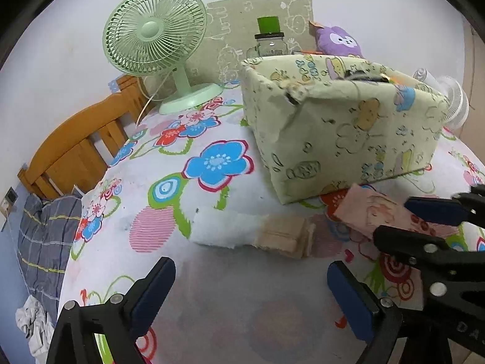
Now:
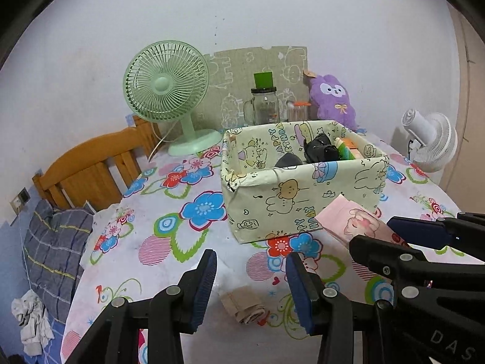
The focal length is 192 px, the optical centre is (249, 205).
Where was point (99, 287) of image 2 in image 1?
[83, 292]
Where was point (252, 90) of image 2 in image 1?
[256, 35]
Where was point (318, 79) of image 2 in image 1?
[326, 29]
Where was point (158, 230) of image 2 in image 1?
[154, 199]
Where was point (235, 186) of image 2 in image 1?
[300, 97]
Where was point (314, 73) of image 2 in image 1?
[321, 24]
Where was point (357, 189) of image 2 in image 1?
[423, 130]
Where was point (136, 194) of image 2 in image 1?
[124, 160]
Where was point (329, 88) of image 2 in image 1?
[340, 39]
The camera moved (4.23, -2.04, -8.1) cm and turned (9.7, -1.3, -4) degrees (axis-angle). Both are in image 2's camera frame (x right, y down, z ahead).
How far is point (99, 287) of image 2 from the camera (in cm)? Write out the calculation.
In image 1: (83, 292)
Lens distortion: too large to triangulate
Depth by eye ≈ 19.6 cm
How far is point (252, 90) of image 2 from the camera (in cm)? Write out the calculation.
In image 1: (256, 35)
Lens distortion: too large to triangulate
Depth by eye ≈ 45.7 cm
